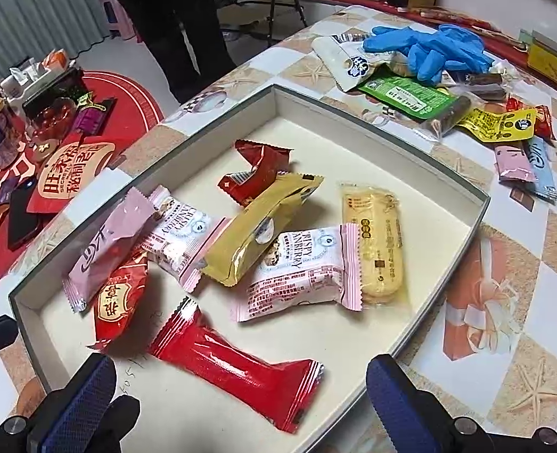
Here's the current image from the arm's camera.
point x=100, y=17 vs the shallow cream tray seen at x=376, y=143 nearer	The shallow cream tray seen at x=376, y=143
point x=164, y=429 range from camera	151 mm
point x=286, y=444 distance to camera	145 mm
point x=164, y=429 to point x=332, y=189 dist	196 mm
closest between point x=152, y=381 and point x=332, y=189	Point x=152, y=381
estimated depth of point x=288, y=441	146 mm
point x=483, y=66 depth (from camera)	336 mm
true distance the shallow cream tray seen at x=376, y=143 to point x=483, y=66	267 mm
